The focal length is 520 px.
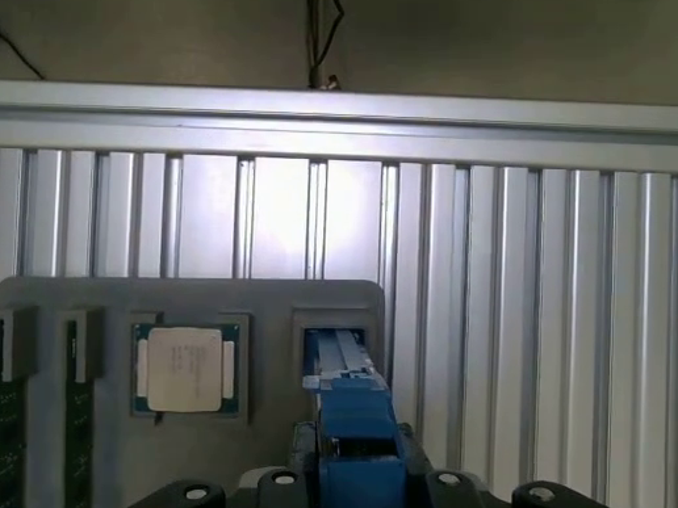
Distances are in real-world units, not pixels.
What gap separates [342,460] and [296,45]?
1.13 meters

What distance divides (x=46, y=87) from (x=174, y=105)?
0.234ft

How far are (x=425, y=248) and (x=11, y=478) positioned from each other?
24.5 centimetres

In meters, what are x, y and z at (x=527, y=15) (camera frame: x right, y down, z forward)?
(0.416, -0.529, 1.141)

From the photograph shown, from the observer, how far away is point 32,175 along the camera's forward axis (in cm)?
27.6

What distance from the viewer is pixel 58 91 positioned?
27.2 centimetres

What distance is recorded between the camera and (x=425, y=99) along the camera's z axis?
286 millimetres

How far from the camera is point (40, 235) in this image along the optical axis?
0.27 meters

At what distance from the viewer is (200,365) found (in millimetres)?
256

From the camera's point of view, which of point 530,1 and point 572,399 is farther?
point 530,1

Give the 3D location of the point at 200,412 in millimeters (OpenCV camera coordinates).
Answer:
(-72, 83, 267)

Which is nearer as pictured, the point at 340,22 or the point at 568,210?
the point at 568,210

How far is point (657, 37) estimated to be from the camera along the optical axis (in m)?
1.16

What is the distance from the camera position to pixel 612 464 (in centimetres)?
29.0

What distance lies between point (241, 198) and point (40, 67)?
1.06 m

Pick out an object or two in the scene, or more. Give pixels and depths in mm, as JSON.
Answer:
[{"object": "disk", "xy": [354, 423], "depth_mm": 117}, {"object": "small square silver chip", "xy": [185, 369], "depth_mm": 255}, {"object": "ribbed aluminium table", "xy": [523, 313], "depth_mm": 288}]

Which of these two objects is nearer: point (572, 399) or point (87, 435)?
point (87, 435)

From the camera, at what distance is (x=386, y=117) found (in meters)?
0.28
